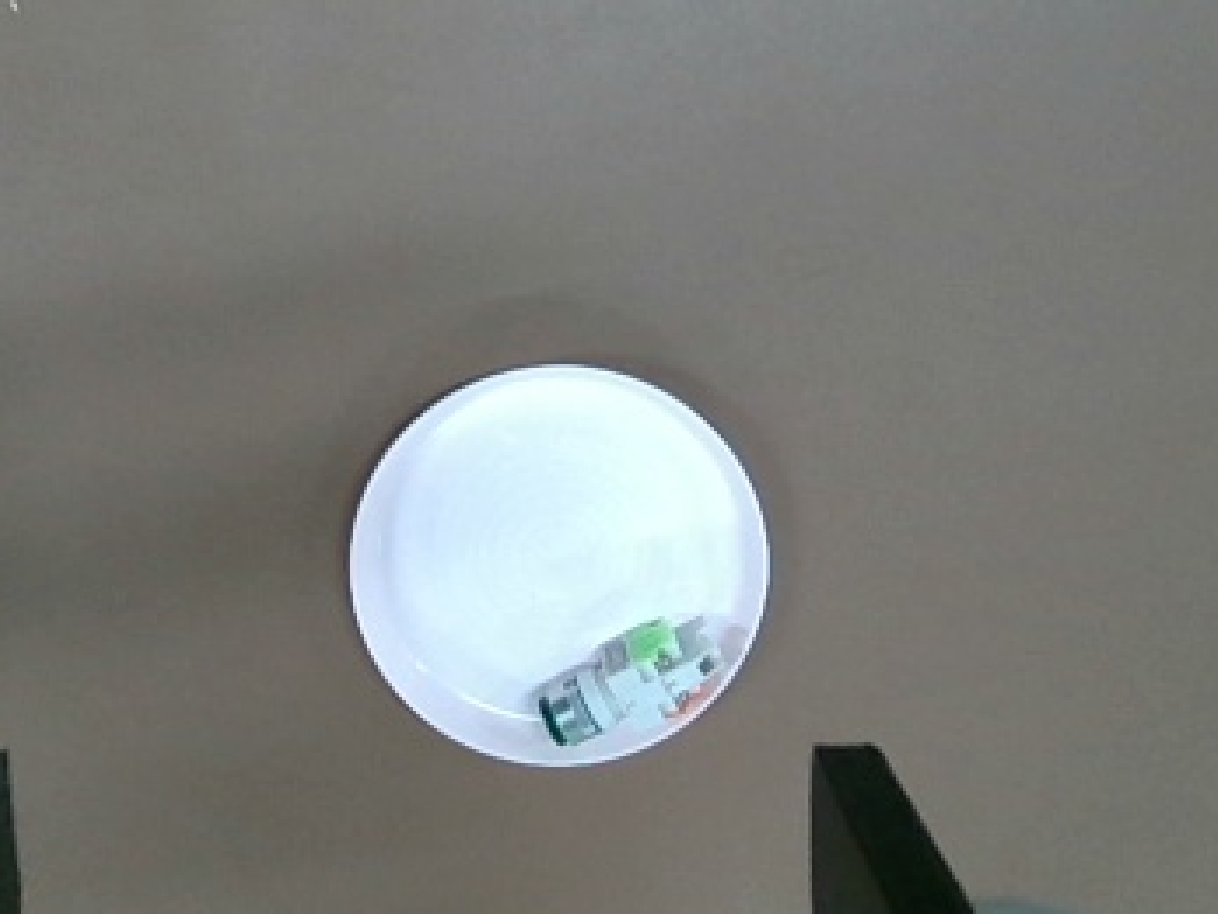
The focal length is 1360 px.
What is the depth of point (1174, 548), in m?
0.614
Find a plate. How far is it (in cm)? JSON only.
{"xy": [558, 506], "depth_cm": 60.7}
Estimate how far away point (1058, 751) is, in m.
0.628
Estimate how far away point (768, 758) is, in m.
0.629
